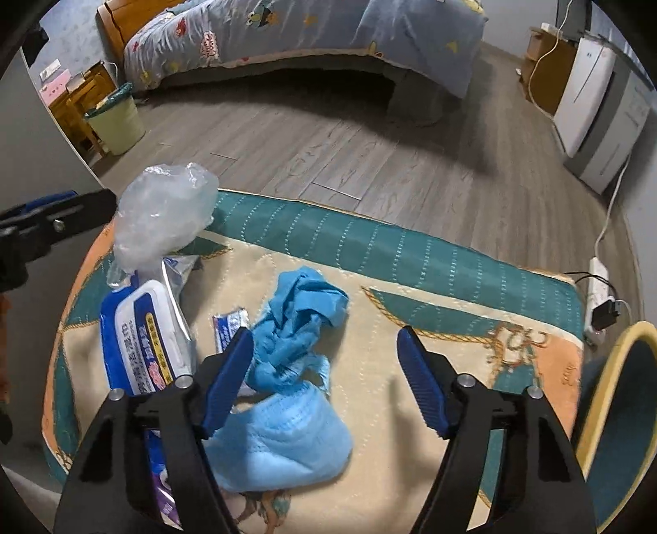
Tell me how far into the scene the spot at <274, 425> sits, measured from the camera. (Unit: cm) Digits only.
9.2
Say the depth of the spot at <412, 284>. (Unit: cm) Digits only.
15.1
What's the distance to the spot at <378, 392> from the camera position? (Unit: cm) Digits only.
13.4
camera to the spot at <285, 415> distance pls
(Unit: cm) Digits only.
9.4
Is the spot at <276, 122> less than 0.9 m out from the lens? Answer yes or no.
yes
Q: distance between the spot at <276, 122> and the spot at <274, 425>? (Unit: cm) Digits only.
78.2
